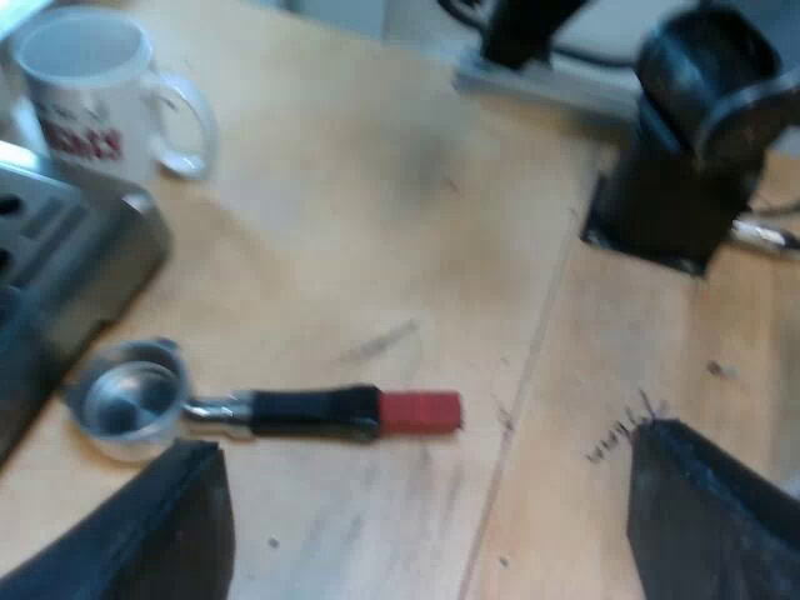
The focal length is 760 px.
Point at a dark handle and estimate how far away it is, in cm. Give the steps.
Position in the image: (345, 411)
Opposite edges: (253, 413), (378, 413)
Apparent size = 378 - 253 = 125 px
Actual size ≈ 6.8 cm
Depth = focal length × actual size / apparent size = 760 × 6.8 / 125 = 41.3 cm
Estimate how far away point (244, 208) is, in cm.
53.5
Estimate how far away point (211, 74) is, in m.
0.622
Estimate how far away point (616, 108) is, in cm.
62.3
